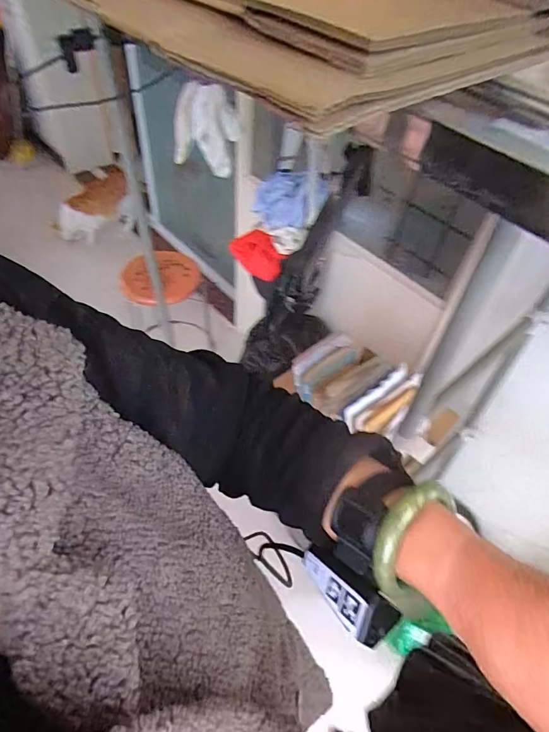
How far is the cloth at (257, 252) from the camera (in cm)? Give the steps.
Edges: (235, 237), (274, 280)
True size ≈ 15.1 cm
Size in pixels = √((274 − 235)² + (280 − 237)²) = 58 px
Focal length ≈ 430 px
Distance from the camera = focal length × true size ÷ size in pixels = 430 × 15.1 ÷ 58 = 111.9 cm
